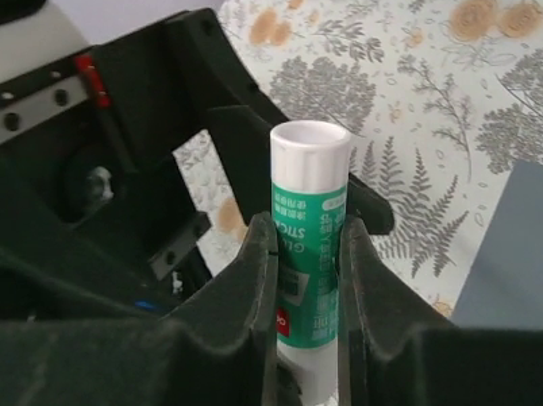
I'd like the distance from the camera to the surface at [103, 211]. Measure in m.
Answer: 0.195 metres
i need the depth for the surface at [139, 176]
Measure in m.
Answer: 0.218 metres
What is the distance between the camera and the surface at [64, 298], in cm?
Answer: 14.7 centimetres
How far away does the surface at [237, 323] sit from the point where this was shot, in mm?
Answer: 81 millimetres
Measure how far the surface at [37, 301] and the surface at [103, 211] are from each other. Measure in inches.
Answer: 1.8 inches
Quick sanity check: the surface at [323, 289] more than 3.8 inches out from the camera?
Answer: Yes
